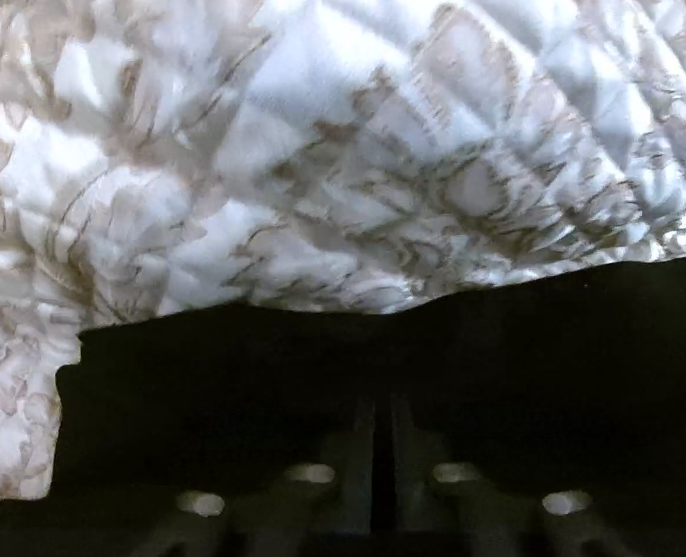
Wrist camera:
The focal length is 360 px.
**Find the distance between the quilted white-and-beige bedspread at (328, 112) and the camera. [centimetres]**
10.7 cm

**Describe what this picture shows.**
A pale quilted fabric with a swirling beige and brown pattern fills the upper part of the view, with a dark area and parts of a gripper below it.

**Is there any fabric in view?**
Yes, there is.

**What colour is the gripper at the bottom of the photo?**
The gripper is black.

